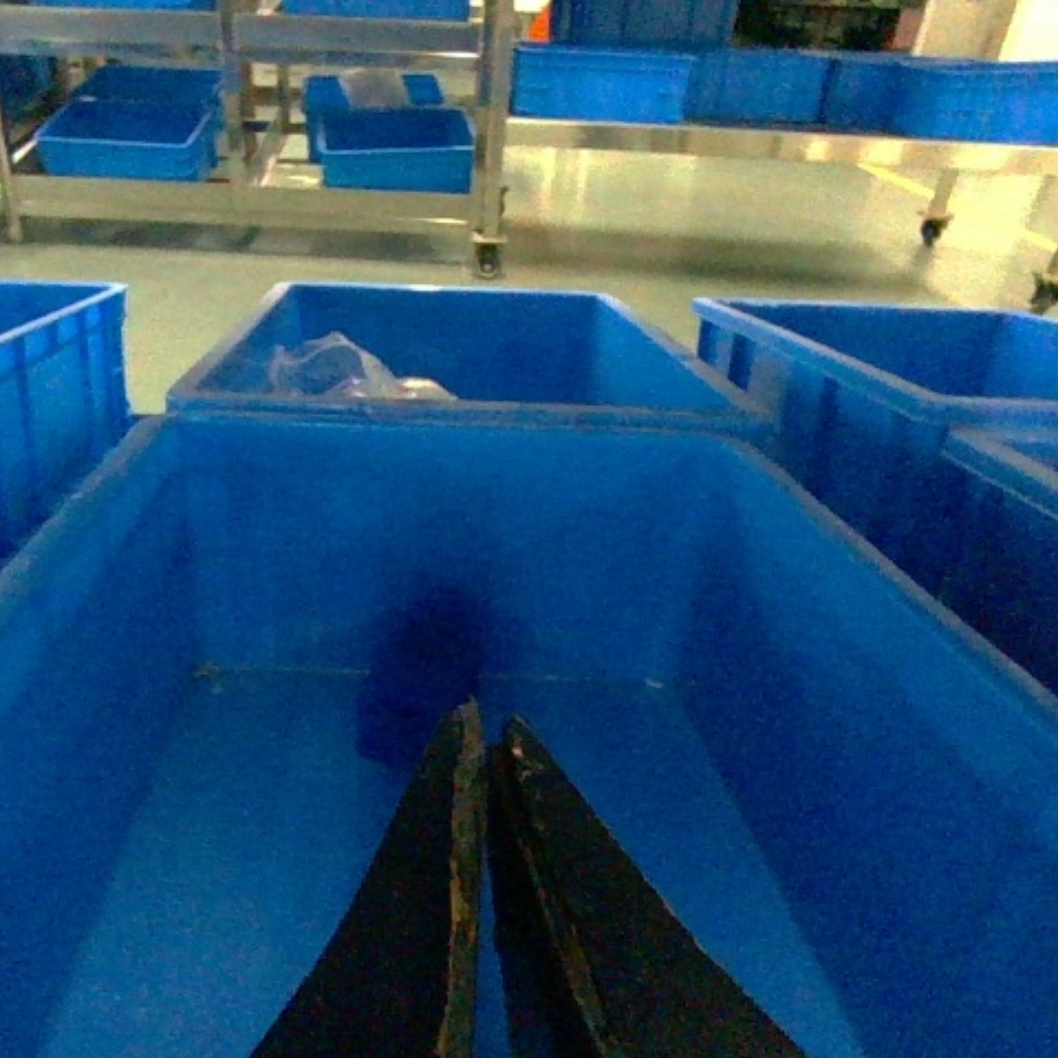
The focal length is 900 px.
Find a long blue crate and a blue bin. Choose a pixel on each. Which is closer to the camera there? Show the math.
Long blue crate: at (708, 706), depth ~ 46.7 cm
Blue bin: at (571, 364), depth ~ 92.0 cm
Comparison: 46.7 < 92.0
Answer: long blue crate
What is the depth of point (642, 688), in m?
0.52
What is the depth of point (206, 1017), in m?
0.33
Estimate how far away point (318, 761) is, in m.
0.46
